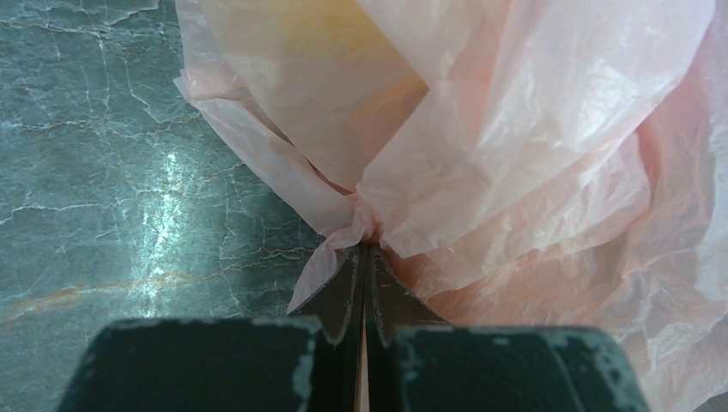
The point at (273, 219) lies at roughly 14.1 cm from the camera.
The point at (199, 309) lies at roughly 13.6 cm from the camera.
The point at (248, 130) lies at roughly 13.1 cm from the camera.
